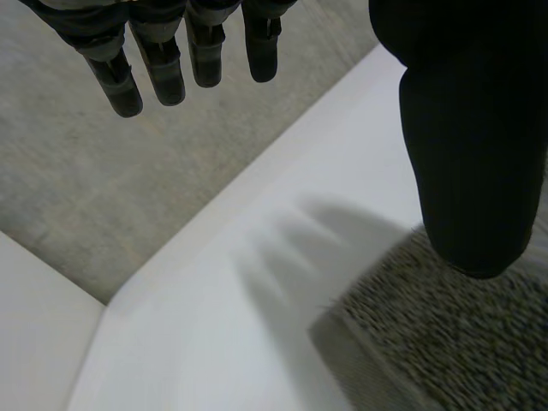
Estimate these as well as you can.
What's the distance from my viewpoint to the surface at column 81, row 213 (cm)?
50.8 cm
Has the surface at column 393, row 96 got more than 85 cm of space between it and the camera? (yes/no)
No
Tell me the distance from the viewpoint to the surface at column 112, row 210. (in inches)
20.4 in
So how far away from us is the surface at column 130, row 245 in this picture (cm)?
53.9 cm
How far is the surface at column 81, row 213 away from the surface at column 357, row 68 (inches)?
19.3 in
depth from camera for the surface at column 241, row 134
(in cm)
54.0 cm
